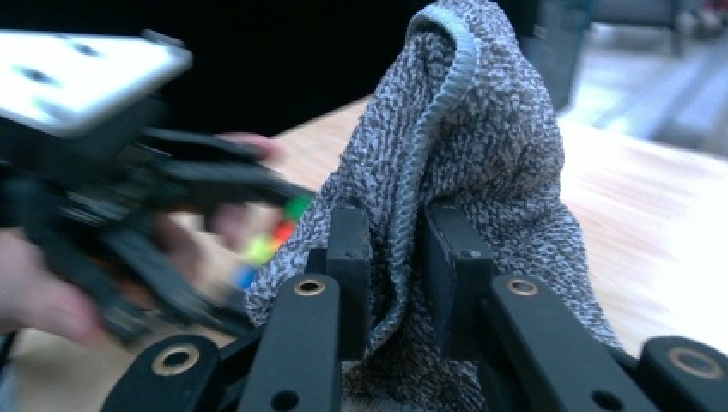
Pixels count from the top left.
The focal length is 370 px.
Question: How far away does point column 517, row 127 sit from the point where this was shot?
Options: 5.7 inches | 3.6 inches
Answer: 3.6 inches

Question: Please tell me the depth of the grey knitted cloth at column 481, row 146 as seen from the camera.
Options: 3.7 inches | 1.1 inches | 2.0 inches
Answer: 3.7 inches

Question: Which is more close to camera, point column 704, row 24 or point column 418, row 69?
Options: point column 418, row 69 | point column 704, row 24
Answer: point column 418, row 69

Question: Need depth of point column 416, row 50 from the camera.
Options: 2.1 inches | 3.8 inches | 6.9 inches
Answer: 3.8 inches

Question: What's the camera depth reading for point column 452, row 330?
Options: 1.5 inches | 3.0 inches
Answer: 3.0 inches

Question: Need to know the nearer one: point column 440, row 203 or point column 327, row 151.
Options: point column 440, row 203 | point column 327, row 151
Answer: point column 440, row 203

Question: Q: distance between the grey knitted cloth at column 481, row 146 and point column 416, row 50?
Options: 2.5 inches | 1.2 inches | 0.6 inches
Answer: 1.2 inches

